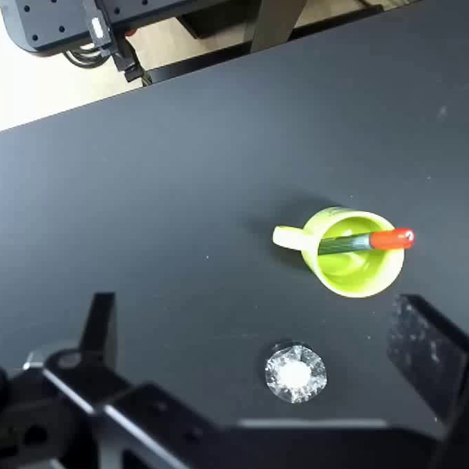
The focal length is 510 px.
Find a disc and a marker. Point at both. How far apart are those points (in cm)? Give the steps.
Disc: pixel (297, 374), depth ~ 61.2 cm
Marker: pixel (366, 242), depth ~ 51.0 cm
Gap in the image plane ~ 16.2 cm
Depth gap = 61.2 - 51.0 = 10.2 cm
Distance = sqrt(gap in the image plane**2 + depth gap**2) = sqrt(16.2**2 + 10.2**2) = 19.1 cm
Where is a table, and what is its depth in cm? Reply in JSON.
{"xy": [26, 236], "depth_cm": 64.5}
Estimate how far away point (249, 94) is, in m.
0.59
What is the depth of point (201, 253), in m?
0.62
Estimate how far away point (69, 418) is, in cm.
10.9
